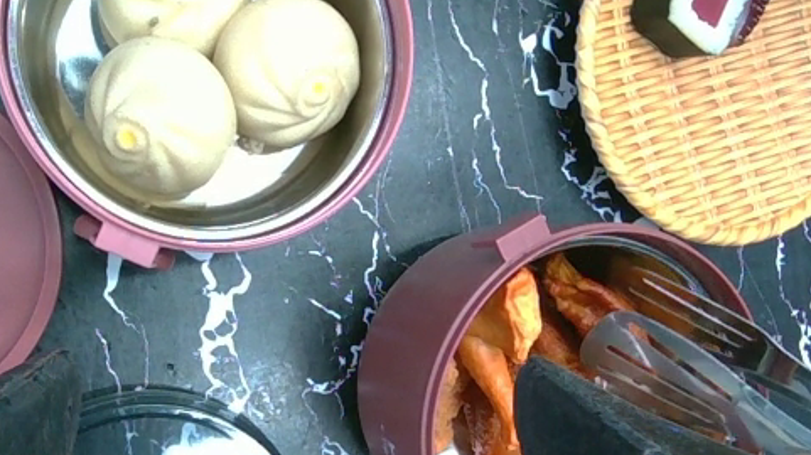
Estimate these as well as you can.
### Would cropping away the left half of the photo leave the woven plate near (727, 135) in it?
yes

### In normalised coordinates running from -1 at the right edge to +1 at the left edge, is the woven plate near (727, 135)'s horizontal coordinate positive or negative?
negative

